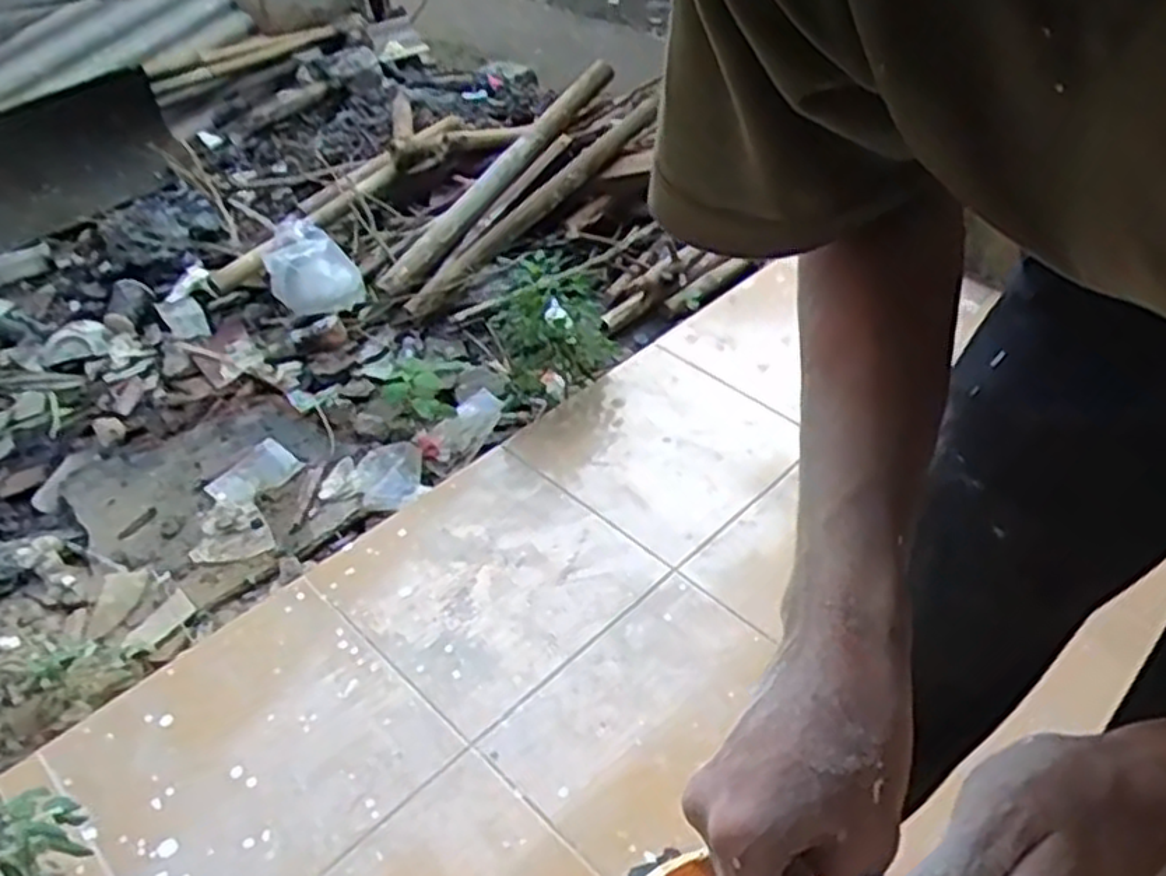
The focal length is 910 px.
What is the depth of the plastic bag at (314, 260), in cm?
181.3
